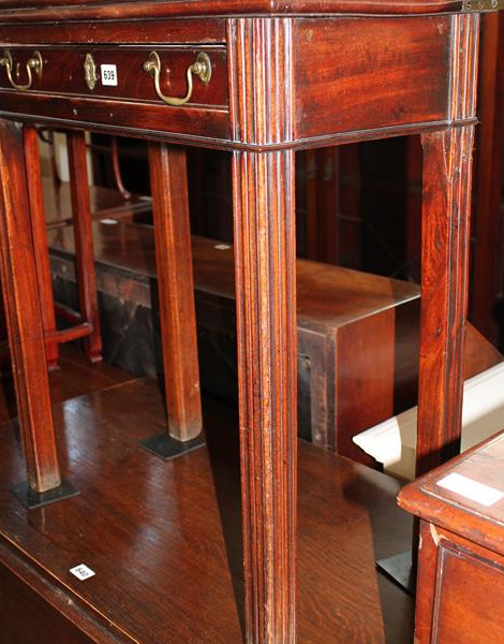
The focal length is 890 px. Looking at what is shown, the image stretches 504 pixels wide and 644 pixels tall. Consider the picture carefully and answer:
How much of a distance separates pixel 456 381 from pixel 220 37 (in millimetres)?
623

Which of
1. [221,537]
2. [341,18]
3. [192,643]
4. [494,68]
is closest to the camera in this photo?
[341,18]

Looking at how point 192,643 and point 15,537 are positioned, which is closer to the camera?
point 192,643

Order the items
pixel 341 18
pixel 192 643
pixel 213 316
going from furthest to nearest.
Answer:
1. pixel 213 316
2. pixel 192 643
3. pixel 341 18

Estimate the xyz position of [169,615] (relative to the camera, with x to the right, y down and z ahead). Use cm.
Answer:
(-13, 45, 137)

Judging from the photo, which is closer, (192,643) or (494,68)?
(192,643)

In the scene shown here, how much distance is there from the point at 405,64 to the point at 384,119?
0.25 feet

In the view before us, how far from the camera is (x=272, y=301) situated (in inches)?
41.5

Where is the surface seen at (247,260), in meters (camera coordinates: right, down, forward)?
(-0.01, -0.07, 1.05)

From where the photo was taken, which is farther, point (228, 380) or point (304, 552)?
point (228, 380)

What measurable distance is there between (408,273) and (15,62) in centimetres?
198

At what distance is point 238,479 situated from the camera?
1.74 metres

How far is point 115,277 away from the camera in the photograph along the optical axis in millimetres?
2354

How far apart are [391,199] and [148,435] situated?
154cm

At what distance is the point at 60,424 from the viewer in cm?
200

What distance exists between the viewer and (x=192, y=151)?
12.4 ft

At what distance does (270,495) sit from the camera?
112 cm

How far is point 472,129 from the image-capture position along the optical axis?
1230mm

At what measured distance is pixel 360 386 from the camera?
1.88 m

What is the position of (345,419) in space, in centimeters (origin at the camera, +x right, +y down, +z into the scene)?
(20, 20, 187)

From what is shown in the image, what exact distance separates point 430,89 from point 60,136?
3234mm

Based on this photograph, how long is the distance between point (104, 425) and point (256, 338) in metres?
1.00

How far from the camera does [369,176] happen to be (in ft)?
10.4
